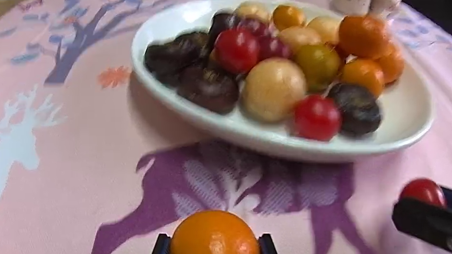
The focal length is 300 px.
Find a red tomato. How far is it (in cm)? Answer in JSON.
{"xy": [317, 115], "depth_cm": 16.3}
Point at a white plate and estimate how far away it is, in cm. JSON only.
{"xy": [405, 102], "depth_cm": 21.0}
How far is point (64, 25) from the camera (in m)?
0.333
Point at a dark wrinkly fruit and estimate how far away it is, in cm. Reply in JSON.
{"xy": [357, 104], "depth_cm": 17.8}
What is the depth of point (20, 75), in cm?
24.4
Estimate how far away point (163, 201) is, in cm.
16.0
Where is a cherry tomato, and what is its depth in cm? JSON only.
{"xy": [237, 50], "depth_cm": 17.6}
